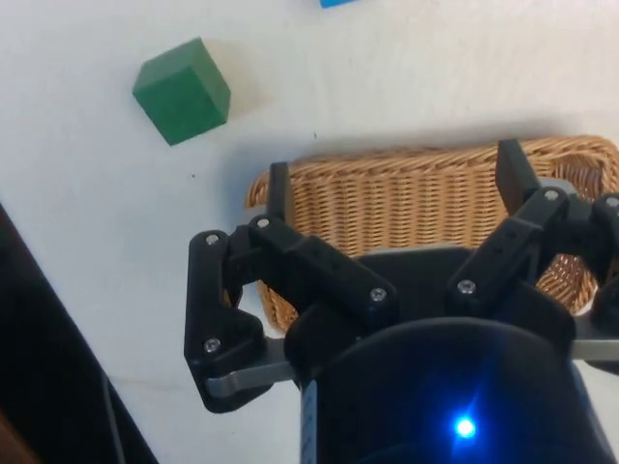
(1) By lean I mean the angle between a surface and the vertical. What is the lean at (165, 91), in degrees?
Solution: 88
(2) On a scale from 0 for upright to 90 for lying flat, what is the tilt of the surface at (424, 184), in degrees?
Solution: 87
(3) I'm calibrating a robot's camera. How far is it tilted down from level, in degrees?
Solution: 51
